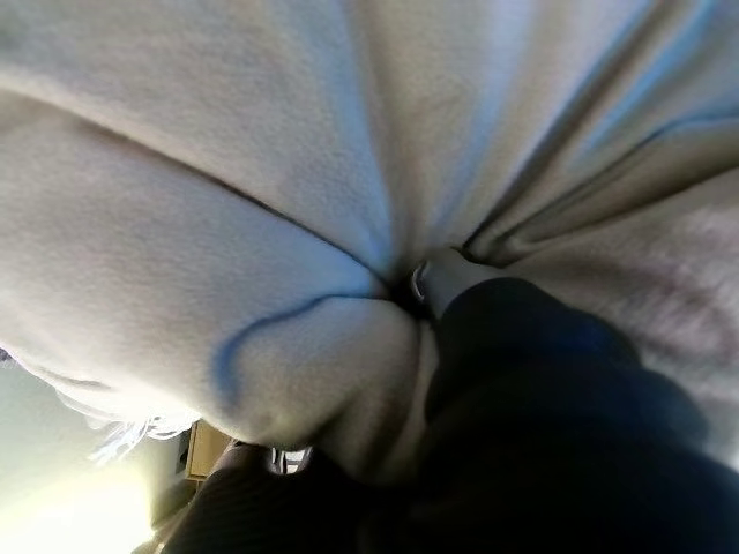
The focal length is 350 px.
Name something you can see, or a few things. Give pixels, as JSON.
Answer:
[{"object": "cloth", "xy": [230, 230]}]

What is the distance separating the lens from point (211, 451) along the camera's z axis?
132.9 centimetres

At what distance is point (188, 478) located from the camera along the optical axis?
4.352ft
